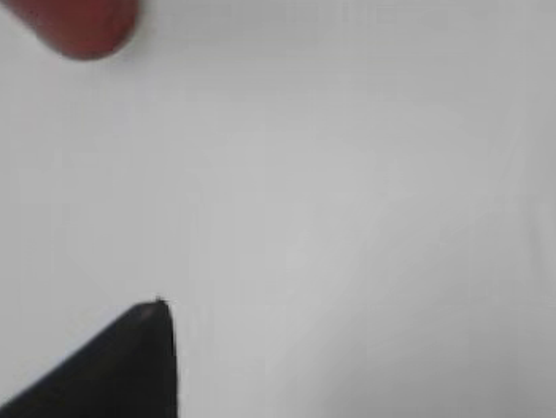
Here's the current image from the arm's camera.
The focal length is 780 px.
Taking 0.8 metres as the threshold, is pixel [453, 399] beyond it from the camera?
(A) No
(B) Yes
(A)

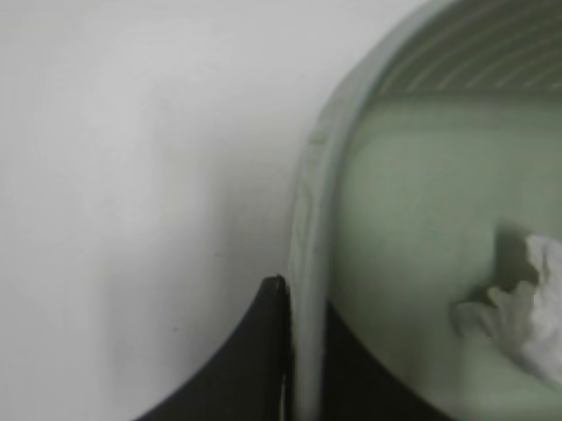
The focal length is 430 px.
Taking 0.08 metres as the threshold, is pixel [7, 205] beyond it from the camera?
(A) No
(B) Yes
(B)

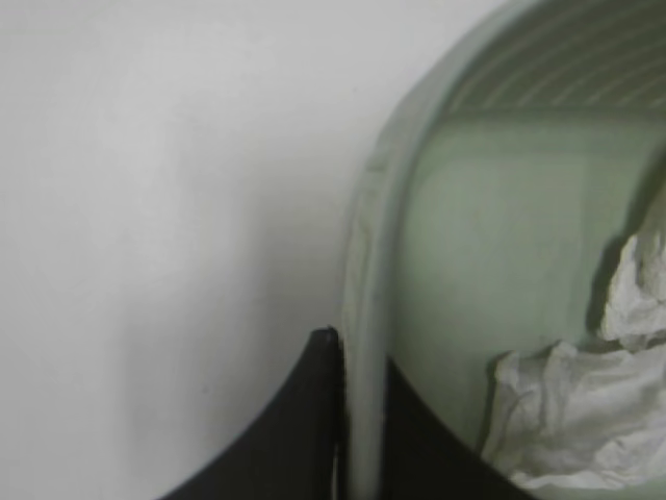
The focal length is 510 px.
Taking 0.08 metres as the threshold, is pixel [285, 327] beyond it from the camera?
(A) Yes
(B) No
(A)

